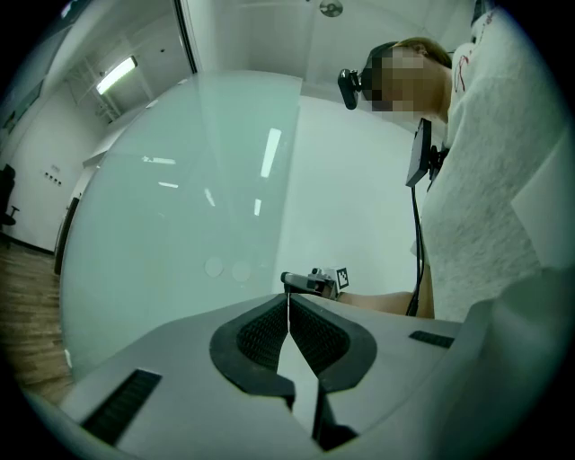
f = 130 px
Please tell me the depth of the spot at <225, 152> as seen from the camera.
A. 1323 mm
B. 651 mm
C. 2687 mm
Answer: B.
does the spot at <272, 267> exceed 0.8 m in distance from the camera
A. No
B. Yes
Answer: A.
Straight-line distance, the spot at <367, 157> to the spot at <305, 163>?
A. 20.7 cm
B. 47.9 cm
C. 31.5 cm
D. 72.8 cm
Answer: B.
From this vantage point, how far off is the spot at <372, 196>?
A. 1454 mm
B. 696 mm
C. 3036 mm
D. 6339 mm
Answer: B.
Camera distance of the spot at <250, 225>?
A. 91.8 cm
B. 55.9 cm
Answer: B.
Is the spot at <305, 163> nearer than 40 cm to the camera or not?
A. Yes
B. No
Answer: B.
